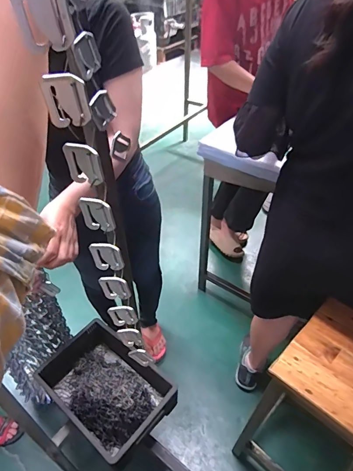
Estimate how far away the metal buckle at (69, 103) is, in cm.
26.2
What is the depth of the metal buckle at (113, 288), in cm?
42.6
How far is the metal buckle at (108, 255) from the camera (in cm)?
38.6
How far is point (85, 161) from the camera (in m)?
0.301
